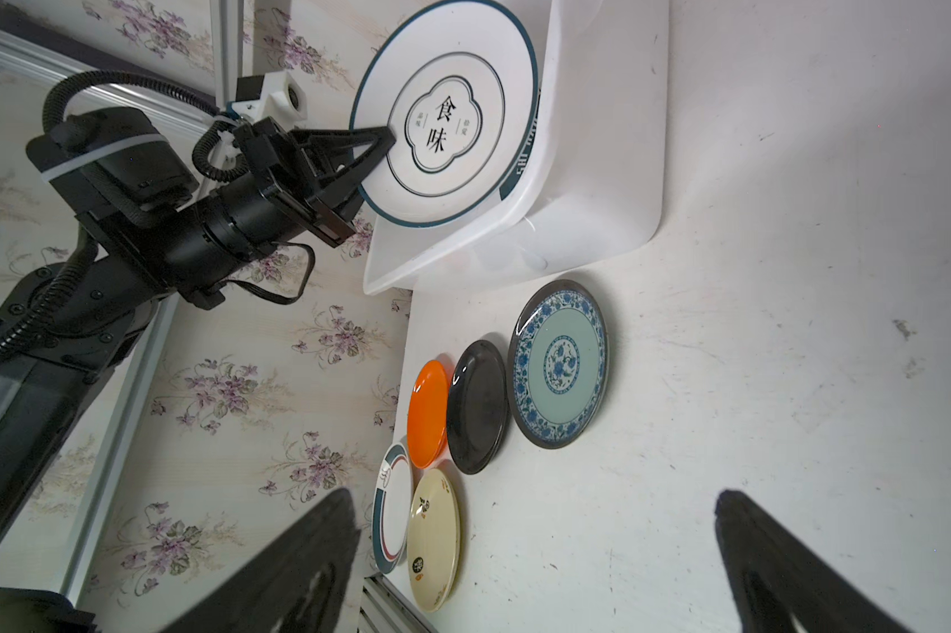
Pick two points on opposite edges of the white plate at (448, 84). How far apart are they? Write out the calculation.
True size ≈ 17.5 cm
Edge pixels: (429, 6), (462, 213)
Apparent size = √((462 − 429)² + (213 − 6)²) = 210 px
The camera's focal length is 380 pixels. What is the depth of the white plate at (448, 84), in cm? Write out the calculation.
Distance from the camera = focal length × true size ÷ apparent size = 380 × 17.5 ÷ 210 = 31.7 cm
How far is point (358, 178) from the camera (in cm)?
33.2
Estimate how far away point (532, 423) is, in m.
0.384
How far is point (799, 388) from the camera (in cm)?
21.4
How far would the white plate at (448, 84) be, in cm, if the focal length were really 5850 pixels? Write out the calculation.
Distance from the camera = focal length × true size ÷ apparent size = 5850 × 17.5 ÷ 210 = 487.5 cm
